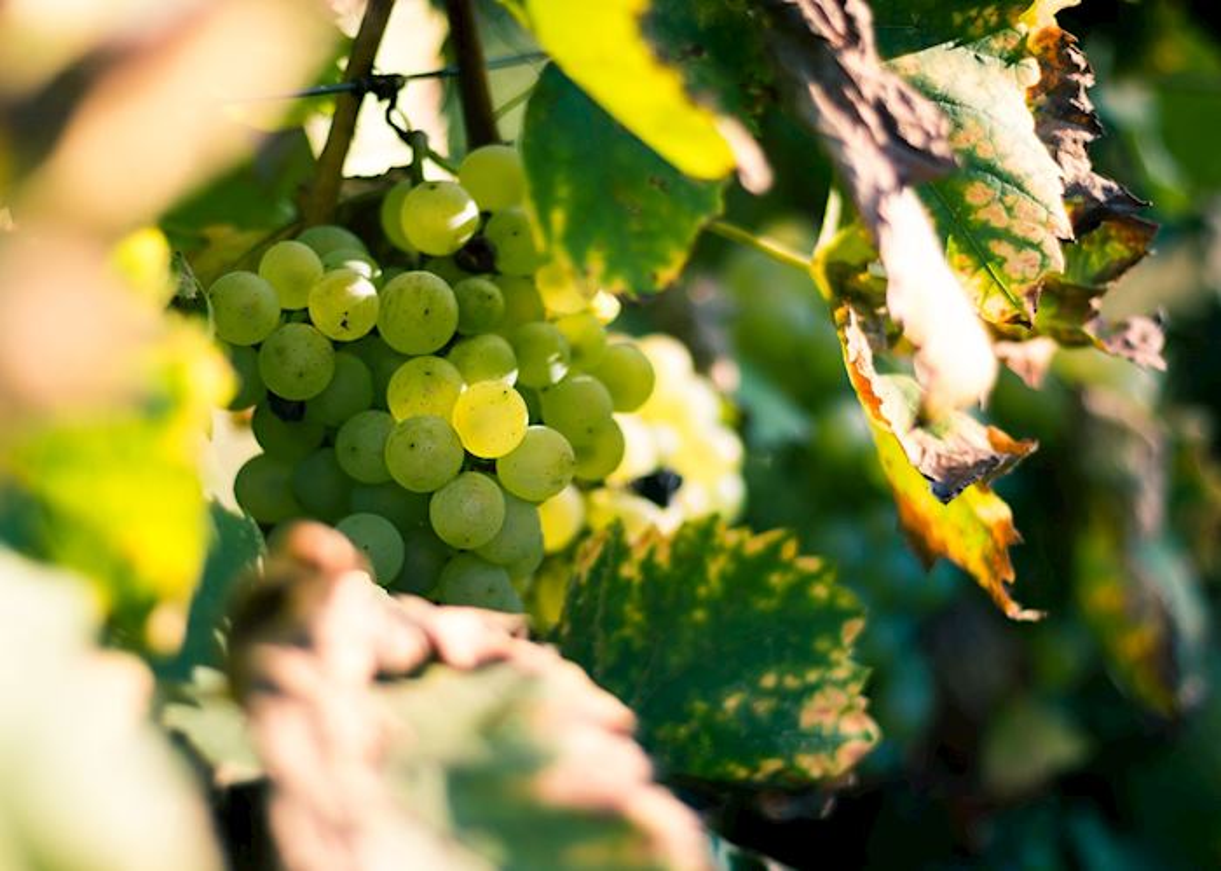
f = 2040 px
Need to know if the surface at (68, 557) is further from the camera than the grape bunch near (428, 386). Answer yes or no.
no
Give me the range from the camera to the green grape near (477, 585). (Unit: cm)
37.0 centimetres
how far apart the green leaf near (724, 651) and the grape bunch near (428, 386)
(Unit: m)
0.076 metres
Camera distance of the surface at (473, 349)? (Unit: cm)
37.7 centimetres
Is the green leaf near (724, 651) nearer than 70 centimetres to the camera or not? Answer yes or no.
yes
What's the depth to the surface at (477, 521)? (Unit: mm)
369 millimetres
